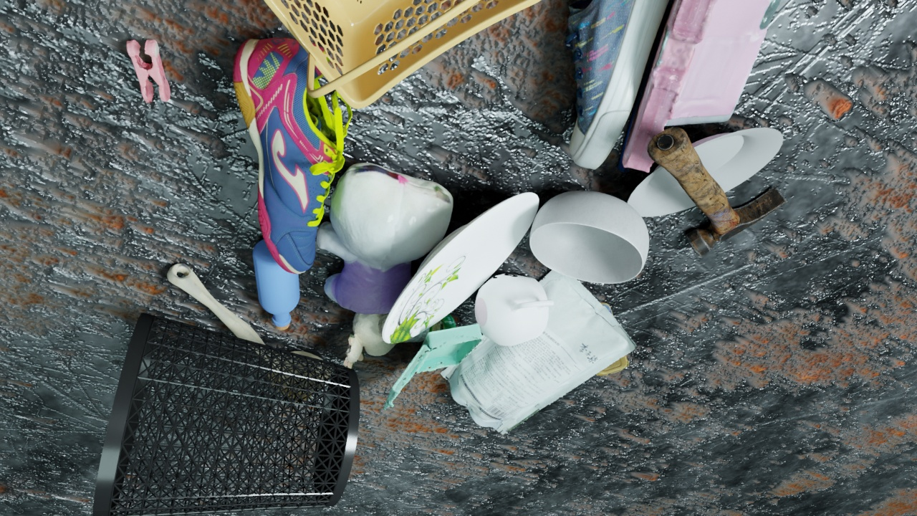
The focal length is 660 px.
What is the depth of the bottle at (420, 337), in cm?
83.8
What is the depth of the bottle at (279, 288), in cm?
77.5
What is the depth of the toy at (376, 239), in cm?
72.9
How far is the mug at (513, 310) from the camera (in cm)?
81.3
